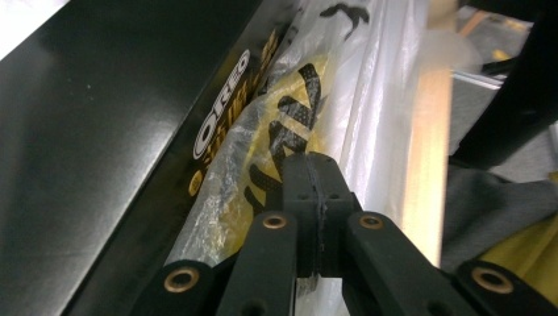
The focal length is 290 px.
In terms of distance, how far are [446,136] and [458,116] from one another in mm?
1056

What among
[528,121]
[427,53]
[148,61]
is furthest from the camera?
[528,121]

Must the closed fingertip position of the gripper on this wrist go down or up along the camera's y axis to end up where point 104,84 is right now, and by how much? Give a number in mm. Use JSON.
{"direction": "up", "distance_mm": 26}

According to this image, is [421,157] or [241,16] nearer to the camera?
[241,16]

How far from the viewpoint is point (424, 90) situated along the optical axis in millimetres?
179

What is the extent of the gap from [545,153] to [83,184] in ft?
4.613

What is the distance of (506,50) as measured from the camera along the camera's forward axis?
1.205m

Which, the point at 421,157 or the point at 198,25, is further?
the point at 421,157

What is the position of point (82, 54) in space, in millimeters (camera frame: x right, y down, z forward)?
(-50, -26, 72)

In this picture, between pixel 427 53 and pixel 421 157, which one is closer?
pixel 421 157

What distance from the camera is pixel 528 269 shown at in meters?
0.188

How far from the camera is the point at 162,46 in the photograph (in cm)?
7.7

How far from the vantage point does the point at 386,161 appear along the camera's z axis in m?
0.141

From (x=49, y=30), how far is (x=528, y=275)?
0.900 feet

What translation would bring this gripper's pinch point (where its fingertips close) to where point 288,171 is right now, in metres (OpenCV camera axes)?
(-0.006, -0.003, -0.019)

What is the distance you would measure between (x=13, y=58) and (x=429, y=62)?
0.205 m

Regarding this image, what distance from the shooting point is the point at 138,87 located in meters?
0.072

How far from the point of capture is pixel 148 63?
0.074 metres

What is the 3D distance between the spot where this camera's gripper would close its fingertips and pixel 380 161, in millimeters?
44

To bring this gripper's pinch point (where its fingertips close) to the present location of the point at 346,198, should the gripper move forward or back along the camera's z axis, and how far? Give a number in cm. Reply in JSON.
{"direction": "back", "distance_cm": 3.4}

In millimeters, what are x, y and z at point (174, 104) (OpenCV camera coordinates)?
(-27, -14, 72)

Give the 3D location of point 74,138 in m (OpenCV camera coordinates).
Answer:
(-0.047, -0.004, 0.065)

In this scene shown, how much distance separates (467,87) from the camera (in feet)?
3.655

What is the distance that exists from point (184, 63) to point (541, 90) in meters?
0.357

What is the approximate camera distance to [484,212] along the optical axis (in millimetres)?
207

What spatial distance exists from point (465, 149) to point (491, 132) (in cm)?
5.3

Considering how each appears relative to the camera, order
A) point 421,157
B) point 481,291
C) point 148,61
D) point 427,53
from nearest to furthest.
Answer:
point 481,291 → point 148,61 → point 421,157 → point 427,53
